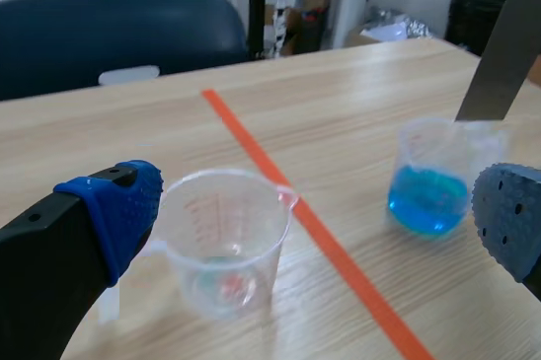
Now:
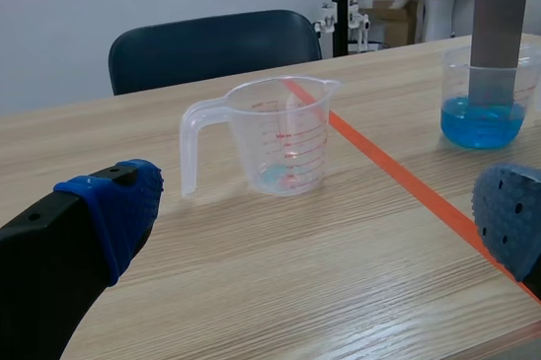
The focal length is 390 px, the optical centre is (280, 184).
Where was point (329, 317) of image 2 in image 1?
out of view
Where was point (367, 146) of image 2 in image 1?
[313, 223]
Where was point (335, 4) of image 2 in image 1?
out of view
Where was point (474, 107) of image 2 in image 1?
[428, 196]
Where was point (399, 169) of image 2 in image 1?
[350, 264]
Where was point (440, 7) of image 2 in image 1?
out of view
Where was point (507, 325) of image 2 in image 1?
out of view
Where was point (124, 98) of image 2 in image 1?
[4, 111]
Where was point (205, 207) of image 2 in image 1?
[132, 338]
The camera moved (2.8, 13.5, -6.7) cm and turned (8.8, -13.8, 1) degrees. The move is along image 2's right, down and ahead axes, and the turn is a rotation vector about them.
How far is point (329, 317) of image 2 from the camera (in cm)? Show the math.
Same point in image 1: out of view, so can't triangulate
Depth by eye ≈ 23.2 cm
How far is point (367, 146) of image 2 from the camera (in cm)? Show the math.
Same point in image 1: (313, 223)
Lens distortion: small
Corrected for the turn = (313, 223) rotated by (-8.8, 13.8, -1) degrees = (415, 287)
Disparity in y = 287 - 146 = 141 px
Pixels from centre = 287 - 184 = 103 px
Depth = (focal length · move down - pixels from centre · move ahead) / disparity = (390 · 13.5 - 103 · (-6.7)) / 141 = (5265 - (-690.1)) / 141 = 5955.1 / 141 = 42.2 cm
